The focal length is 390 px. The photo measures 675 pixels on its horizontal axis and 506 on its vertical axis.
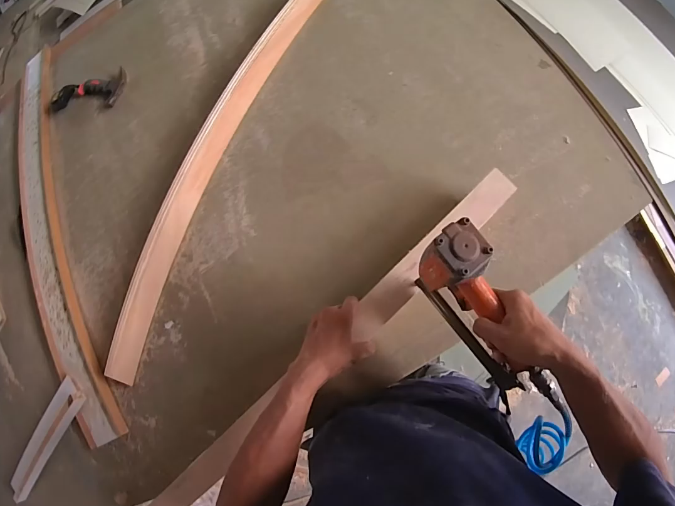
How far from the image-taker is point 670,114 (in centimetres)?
128.0

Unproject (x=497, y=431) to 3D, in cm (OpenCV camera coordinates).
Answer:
(18.8, 22.3, 41.0)

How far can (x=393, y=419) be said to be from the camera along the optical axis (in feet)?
1.41

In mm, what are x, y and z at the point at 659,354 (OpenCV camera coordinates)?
(1325, 456, 1174)

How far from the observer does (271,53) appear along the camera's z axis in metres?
0.71

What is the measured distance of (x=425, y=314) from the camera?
24.77 inches

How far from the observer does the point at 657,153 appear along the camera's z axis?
1.27 meters

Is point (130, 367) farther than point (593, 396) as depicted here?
Yes

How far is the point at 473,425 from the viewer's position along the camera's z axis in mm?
409

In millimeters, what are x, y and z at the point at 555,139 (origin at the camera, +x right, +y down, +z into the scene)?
(412, -222, 638)

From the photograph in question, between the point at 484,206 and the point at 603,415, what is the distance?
14.61 inches

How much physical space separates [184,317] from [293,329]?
208 millimetres

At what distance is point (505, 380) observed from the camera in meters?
0.49

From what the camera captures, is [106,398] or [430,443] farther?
[106,398]

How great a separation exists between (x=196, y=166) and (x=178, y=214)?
3.66 inches

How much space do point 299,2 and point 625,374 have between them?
1.69 meters

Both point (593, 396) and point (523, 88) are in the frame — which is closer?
point (593, 396)

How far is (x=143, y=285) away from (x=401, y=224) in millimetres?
474

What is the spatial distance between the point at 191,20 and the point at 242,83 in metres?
0.30

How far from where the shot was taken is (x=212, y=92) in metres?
0.76

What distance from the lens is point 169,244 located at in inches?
26.10
